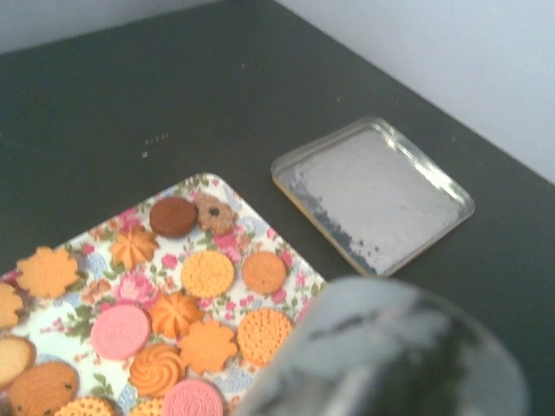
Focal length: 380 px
depth separation the point at column 192, row 234 to the point at column 297, row 33: 278 millimetres
